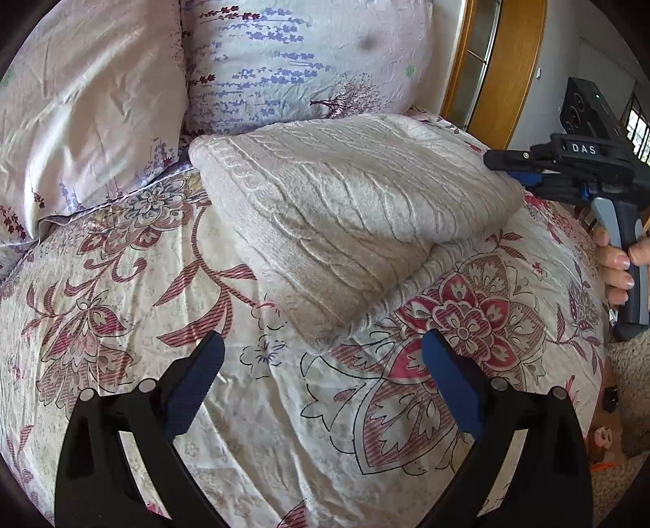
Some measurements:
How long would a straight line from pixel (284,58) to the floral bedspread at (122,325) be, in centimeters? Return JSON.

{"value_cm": 29.8}

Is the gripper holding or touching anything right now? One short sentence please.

The gripper's jaws are open and it isn't holding anything.

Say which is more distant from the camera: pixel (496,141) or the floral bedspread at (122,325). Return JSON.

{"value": "pixel (496,141)"}

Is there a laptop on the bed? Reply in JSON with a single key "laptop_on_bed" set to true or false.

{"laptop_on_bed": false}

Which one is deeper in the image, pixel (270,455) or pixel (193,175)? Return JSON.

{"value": "pixel (193,175)"}

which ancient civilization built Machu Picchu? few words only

The Inca

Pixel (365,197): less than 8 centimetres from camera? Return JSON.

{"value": false}

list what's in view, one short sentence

I can see a folded cream cable-knit item, two pillows, a patterned bed cover, black gripper jaws, and a hand holding another device labeled DAS.

